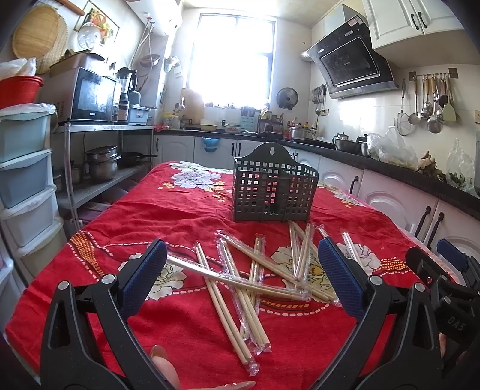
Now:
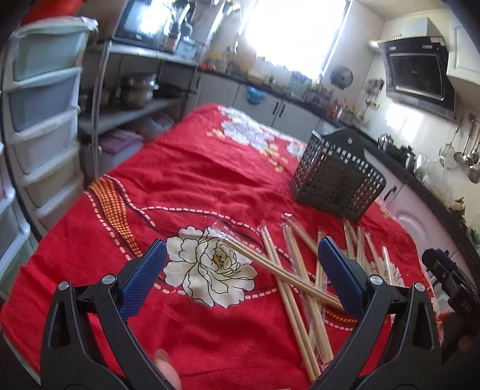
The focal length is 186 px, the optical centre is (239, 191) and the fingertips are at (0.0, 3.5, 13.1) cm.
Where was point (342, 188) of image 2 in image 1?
[277, 195]
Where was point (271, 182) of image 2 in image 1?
[209, 211]
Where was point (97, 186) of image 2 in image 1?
[74, 238]
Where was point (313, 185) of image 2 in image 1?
[244, 202]
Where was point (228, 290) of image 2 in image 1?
[161, 289]
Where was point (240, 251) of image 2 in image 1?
[174, 263]
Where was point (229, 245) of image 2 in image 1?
[167, 261]
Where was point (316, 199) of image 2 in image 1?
[253, 213]
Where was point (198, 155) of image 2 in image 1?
[148, 205]
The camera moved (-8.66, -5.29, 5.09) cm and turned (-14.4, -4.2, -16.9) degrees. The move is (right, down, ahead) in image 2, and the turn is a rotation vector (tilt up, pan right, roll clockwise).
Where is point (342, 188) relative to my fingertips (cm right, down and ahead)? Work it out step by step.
Match in image 1: (277, 195)
Lens distortion: too large to triangulate
Depth by eye ≈ 30.6 cm
Right of the camera ≈ 19.0 cm
Down from the camera ≈ -0.5 cm
Offset = (right, down, depth) - fingertips = (19.0, -0.5, 30.6) - (0.0, 3.5, 13.1) = (19.0, -4.0, 17.5) cm
Would closing now pinch that exact spot? no
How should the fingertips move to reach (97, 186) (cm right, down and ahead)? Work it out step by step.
Match in image 1: (74, 238)
Lens distortion: significant, but it mostly cancels in the depth
With the camera's turn undone = (74, 238) rotated by (14.4, 4.2, 16.9) degrees = (97, 145)
Shift in y = 145 - 186 = -41 px
Pixels from centre = 145 - 191 = -46 px
Depth = (focal length × move down - pixels from centre × move ahead) / shift = (186 × (-5.29) - (-46) × 5.09) / (-41) = (-983.94 - (-234.14)) / (-41) = -749.8 / (-41) = 18.3 cm
Right of the camera ≈ -18.0 cm
Down from the camera ≈ -0.7 cm
Offset = (right, down, depth) - fingertips = (-18.0, -0.7, 18.3) - (0.0, 3.5, 13.1) = (-18.0, -4.2, 5.2) cm
Would closing now pinch that exact spot? no
